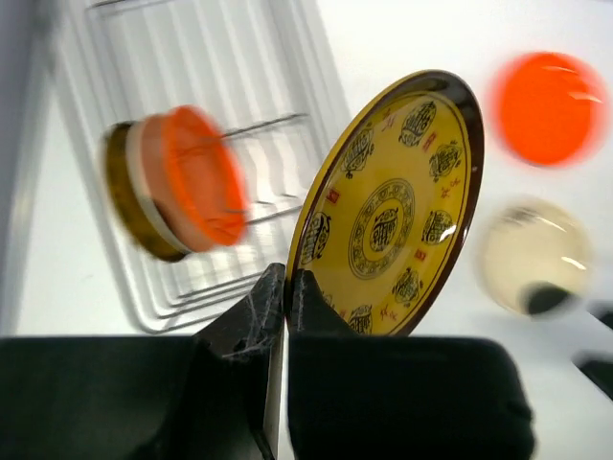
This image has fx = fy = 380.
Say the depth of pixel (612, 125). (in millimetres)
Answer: 521 mm
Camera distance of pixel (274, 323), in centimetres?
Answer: 9.3 cm
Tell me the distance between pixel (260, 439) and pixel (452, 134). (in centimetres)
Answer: 17.8 cm
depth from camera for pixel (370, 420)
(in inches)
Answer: 1.2 in
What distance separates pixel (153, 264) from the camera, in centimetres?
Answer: 46.1 cm
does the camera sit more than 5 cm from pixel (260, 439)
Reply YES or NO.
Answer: YES
